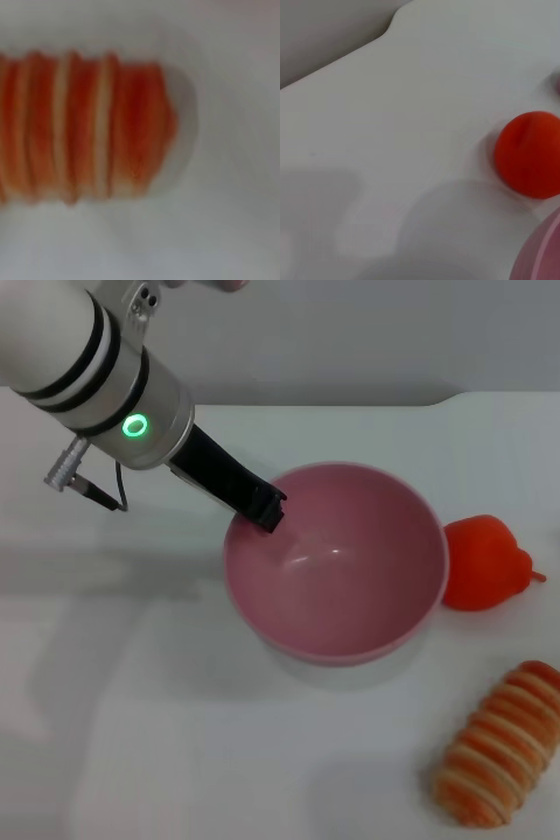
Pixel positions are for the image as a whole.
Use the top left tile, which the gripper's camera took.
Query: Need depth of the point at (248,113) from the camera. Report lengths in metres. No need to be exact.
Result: about 0.27 m
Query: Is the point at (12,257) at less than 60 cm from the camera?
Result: yes
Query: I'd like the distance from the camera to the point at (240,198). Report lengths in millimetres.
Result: about 264 mm
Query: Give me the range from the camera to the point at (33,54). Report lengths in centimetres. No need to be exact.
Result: about 25 cm
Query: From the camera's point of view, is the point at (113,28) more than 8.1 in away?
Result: yes
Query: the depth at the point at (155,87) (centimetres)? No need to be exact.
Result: about 24 cm
